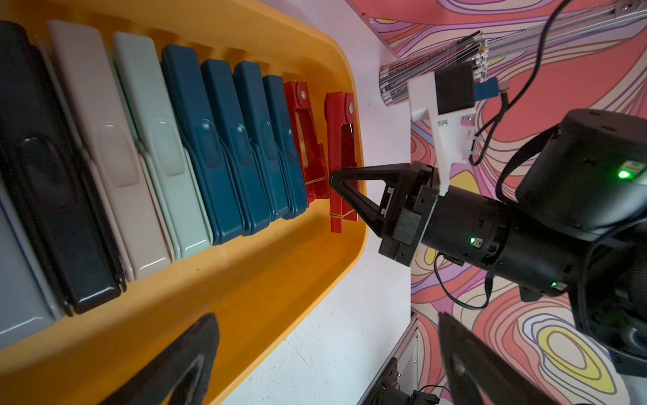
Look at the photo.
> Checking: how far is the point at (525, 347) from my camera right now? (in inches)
About 22.6 in.
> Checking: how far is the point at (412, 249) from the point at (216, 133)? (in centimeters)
About 17.9 cm.
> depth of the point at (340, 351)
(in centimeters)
About 39.1 cm.
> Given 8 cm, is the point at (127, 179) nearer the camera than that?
No.
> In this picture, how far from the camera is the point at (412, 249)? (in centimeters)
About 18.4 cm.
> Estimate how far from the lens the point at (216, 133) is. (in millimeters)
About 178 mm.
